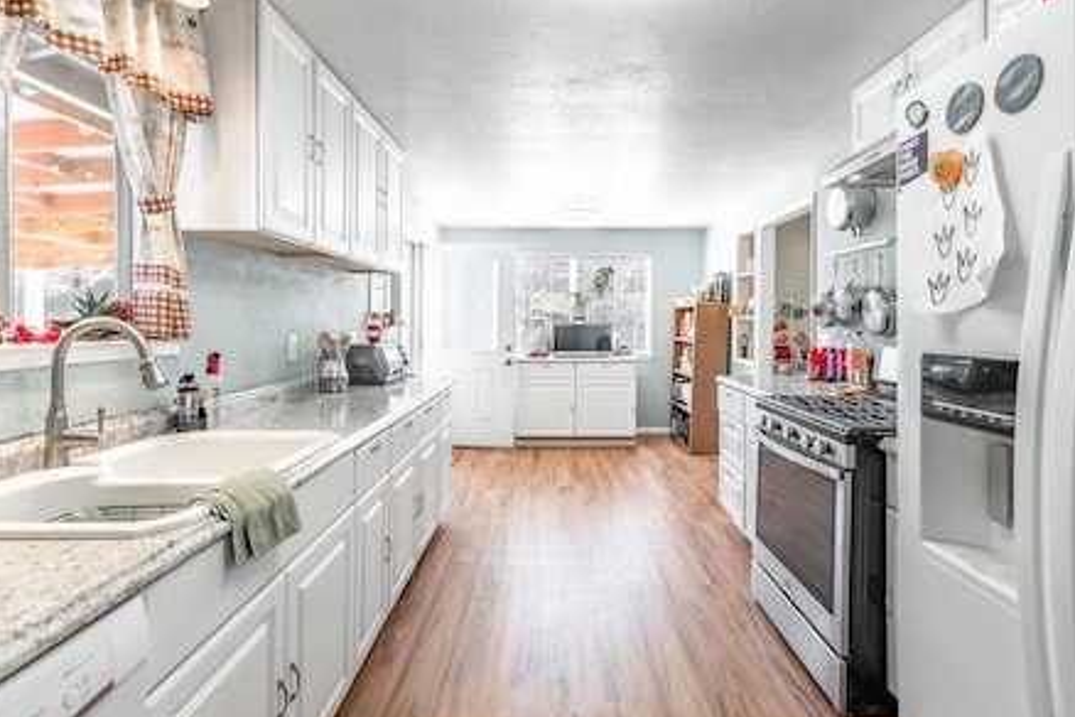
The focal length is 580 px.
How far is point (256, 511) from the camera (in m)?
1.171
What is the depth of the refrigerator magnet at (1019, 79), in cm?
88.3
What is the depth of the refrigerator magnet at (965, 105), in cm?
100.5
